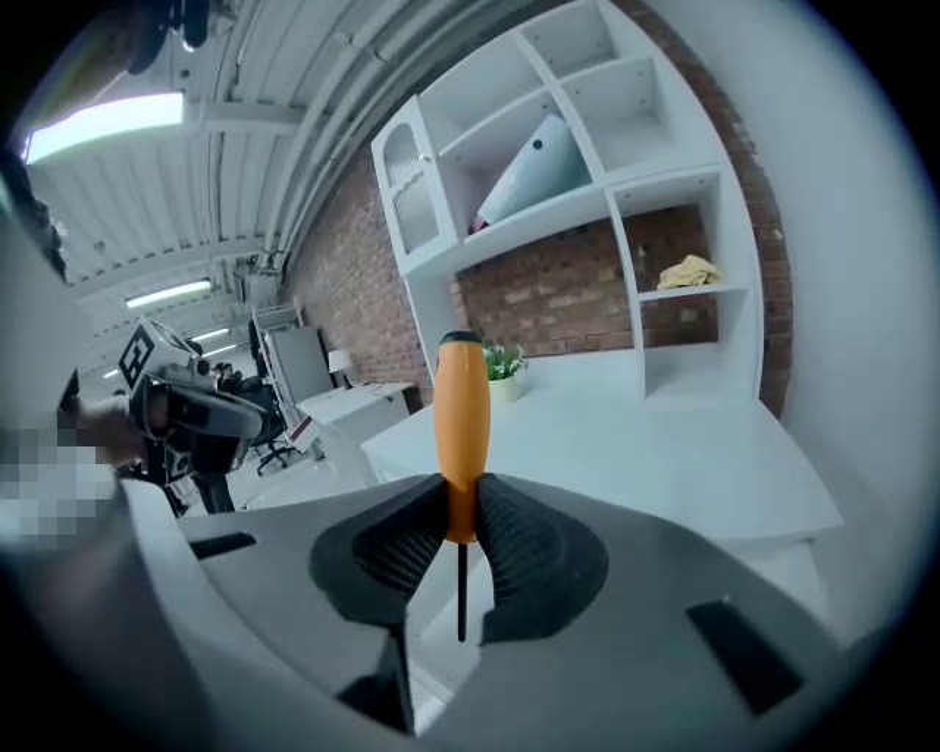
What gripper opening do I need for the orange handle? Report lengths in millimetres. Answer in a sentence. Edge to edge, the orange handle spans 24 millimetres.
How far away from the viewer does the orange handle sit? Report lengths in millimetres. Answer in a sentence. The camera's distance to the orange handle comes out to 102 millimetres.
